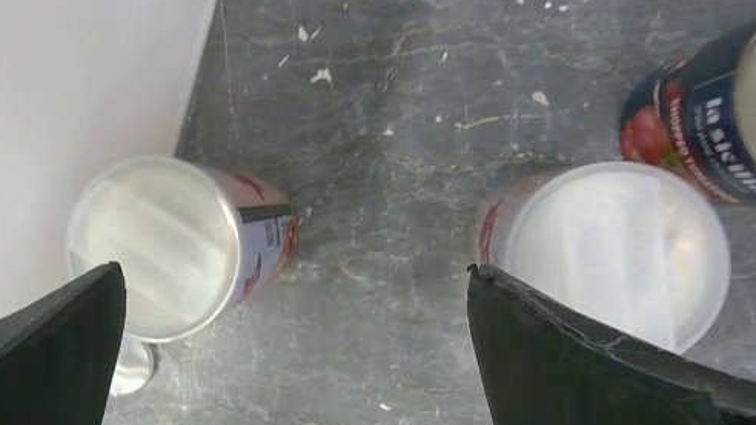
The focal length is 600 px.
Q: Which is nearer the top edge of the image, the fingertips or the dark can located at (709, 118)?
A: the dark can located at (709, 118)
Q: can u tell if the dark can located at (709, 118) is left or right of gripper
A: right
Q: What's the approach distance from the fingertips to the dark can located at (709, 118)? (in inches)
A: 3.0 inches
